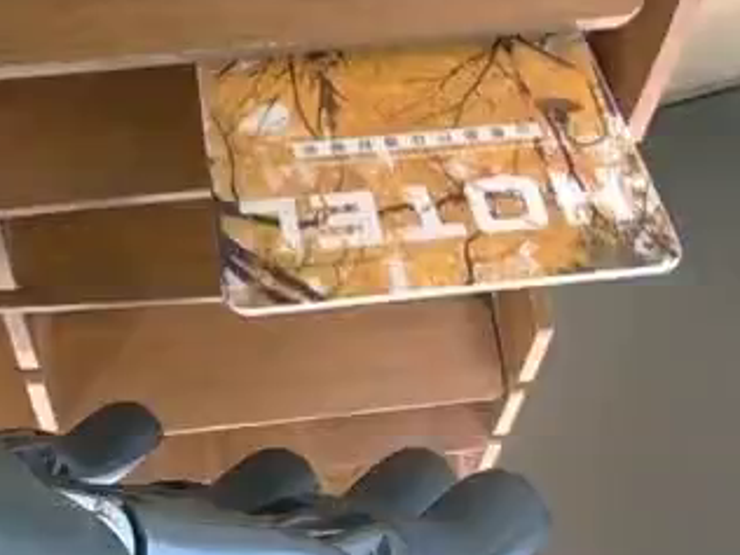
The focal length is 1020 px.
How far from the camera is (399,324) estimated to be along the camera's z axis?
0.229m

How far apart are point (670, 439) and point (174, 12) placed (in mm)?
246

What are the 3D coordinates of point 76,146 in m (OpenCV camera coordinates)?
(-0.045, -0.020, 0.150)

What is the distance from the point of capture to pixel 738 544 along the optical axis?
0.306 metres

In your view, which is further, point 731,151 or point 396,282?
point 731,151

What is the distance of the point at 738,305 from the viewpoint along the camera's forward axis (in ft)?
1.110

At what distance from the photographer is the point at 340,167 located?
0.123m

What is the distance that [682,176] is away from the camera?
36.9cm

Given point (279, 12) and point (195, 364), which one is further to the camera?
point (195, 364)

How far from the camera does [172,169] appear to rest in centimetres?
15.2

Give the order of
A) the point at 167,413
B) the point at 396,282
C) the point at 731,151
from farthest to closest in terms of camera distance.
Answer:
1. the point at 731,151
2. the point at 167,413
3. the point at 396,282

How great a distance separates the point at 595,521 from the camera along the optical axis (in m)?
0.326

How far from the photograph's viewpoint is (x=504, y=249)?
0.118 meters

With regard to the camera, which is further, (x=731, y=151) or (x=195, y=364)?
(x=731, y=151)

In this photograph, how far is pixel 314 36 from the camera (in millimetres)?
131

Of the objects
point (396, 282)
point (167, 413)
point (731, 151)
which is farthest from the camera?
point (731, 151)

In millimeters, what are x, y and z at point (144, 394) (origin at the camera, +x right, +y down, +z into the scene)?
(-48, 24, 211)

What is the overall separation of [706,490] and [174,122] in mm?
225

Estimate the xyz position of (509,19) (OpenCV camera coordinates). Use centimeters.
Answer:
(1.8, -3.5, 13.6)

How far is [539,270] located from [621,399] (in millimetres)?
236

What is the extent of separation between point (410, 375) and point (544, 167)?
0.107 metres

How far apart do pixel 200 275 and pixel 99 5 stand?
0.057 meters
